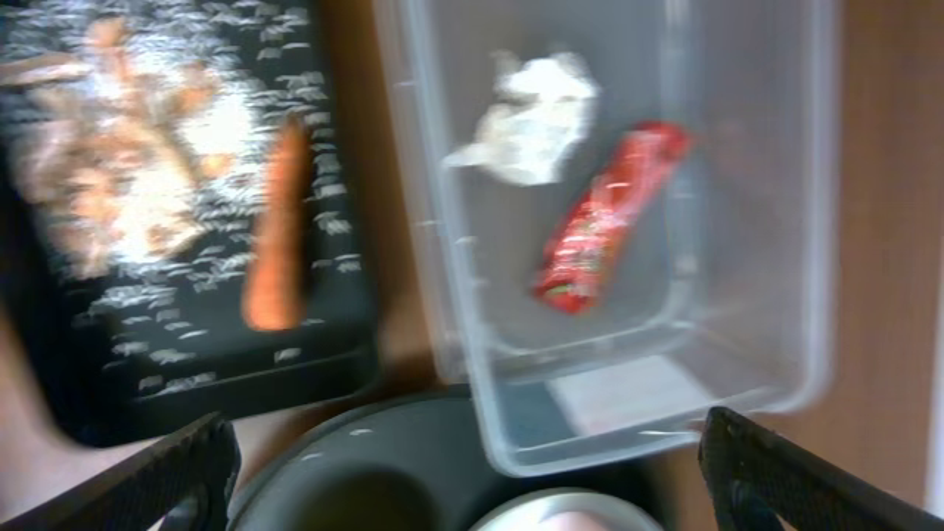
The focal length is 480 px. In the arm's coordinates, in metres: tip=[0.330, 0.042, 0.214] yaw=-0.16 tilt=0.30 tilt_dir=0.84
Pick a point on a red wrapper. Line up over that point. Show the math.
Red wrapper: at (581, 251)
Spot straight below the gripper: (413, 249)
Gap right in the picture: about 0.108 m
Gap up in the picture: about 0.000 m
Picture right, in the arm's axes = (cos(yaw), sin(yaw)) = (cos(-0.16), sin(-0.16)) = (0.987, -0.159)
Picture up, in the arm's axes = (-sin(yaw), cos(yaw)) = (0.159, 0.987)
Move = gap right * picture right + gap up * picture up = 0.108 * (0.987, -0.159) + 0.000 * (0.159, 0.987) = (0.107, -0.017) m
New position = tip + move = (0.330, 0.042) + (0.107, -0.017) = (0.437, 0.025) m
Distance to move = sqrt(0.107^2 + (-0.017)^2) = 0.108 m
Lined up before the move (within 0.02 m)? 0.108 >= 0.02, so no
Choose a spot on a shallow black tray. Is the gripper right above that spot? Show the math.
Shallow black tray: at (126, 396)
Spot straight below the gripper: (413, 249)
Gap right in the picture: about -0.180 m
Gap up in the picture: about -0.090 m
Picture right, in the arm's axes = (cos(yaw), sin(yaw)) = (cos(-0.16), sin(-0.16)) = (0.987, -0.159)
Picture up, in the arm's axes = (-sin(yaw), cos(yaw)) = (0.159, 0.987)
Move = gap right * picture right + gap up * picture up = -0.180 * (0.987, -0.159) + (-0.090) * (0.159, 0.987) = (-0.192, -0.060) m
New position = tip + move = (0.330, 0.042) + (-0.192, -0.060) = (0.138, -0.018) m
Distance to move = sqrt((-0.192)^2 + (-0.060)^2) = 0.201 m
Lined up (within 0.02 m)? 0.201 >= 0.02, so no
